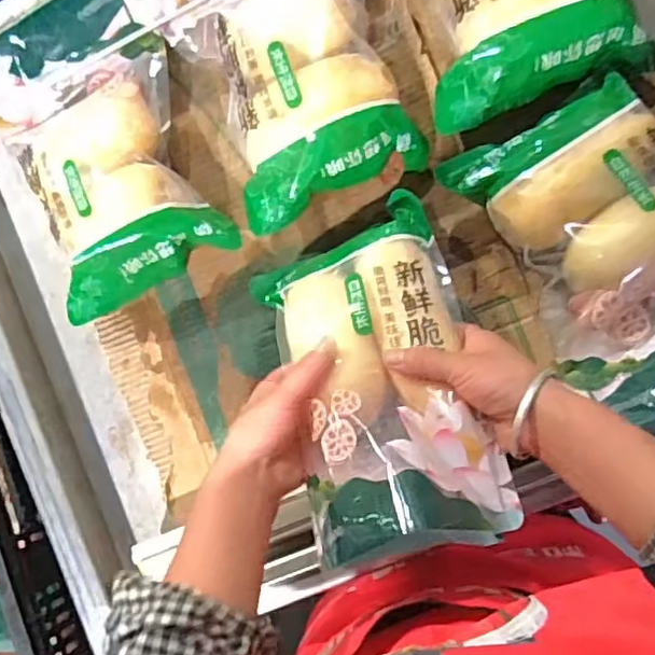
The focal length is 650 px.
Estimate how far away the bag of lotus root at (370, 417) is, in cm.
48.6
